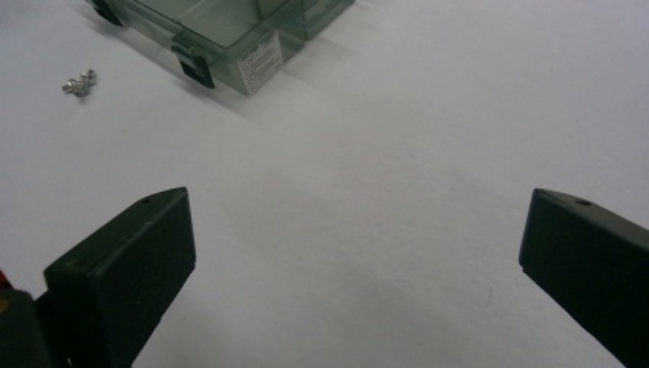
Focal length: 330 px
Q1. hey which is further back, the point at (20,172) or the point at (646,262)
A1. the point at (20,172)

Q2. So which is further, the point at (300,233) or the point at (143,105)?
A2. the point at (143,105)

Q3. What depth would a depth sensor at the camera report for the point at (213,137)? Roughly is fine.
A3. 21 centimeters

Q4. Next: the point at (334,75) or the point at (332,166), which is closer to the camera?
A4. the point at (332,166)

